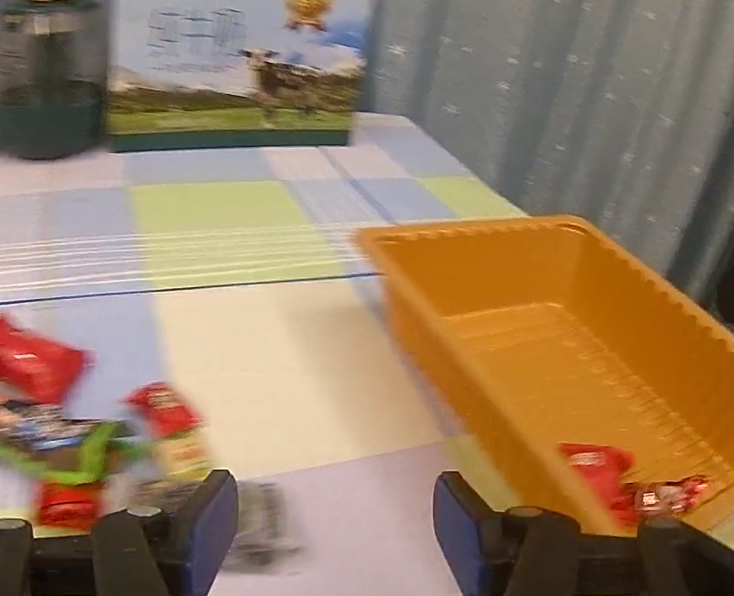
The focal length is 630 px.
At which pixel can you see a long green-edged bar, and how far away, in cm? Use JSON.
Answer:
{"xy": [27, 431], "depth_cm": 26.2}

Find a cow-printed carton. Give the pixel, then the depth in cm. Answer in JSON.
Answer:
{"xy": [236, 55], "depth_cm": 60.6}

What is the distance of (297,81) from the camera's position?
2.122 ft

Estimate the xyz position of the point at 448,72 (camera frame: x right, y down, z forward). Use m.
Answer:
(0.128, -0.353, 0.933)

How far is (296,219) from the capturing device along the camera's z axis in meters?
0.540

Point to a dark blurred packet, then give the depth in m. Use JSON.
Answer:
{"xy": [259, 535], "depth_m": 0.254}

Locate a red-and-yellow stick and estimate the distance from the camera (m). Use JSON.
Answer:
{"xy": [175, 433], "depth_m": 0.307}

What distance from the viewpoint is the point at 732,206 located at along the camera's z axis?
4.130ft

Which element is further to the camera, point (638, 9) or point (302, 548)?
point (638, 9)

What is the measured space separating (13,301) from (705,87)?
1.195 meters

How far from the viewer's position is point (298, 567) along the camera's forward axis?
0.263 meters

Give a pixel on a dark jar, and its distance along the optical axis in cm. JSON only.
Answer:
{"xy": [44, 81], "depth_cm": 53.9}

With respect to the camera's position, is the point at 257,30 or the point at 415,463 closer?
the point at 415,463

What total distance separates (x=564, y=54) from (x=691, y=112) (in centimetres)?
29.5

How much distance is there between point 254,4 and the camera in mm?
584

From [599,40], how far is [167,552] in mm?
1170

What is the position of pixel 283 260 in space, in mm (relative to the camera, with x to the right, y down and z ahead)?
(-64, -29, 480)

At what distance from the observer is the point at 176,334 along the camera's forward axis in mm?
386

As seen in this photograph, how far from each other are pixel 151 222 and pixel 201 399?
21.2cm

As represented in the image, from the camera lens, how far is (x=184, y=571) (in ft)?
0.298

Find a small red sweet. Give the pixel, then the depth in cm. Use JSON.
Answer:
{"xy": [70, 504], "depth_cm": 24.5}

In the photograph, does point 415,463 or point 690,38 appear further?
point 690,38

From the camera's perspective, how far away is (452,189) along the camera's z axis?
65.6 cm
